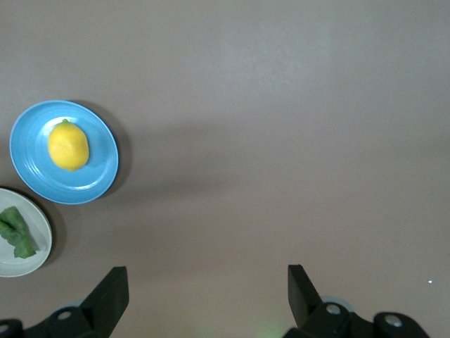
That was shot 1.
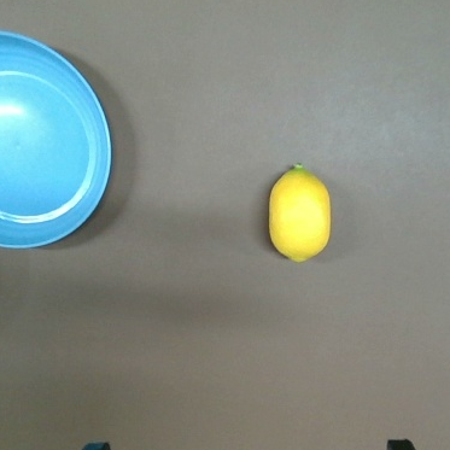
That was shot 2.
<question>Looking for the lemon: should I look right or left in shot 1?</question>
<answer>left</answer>
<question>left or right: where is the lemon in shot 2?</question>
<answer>right</answer>
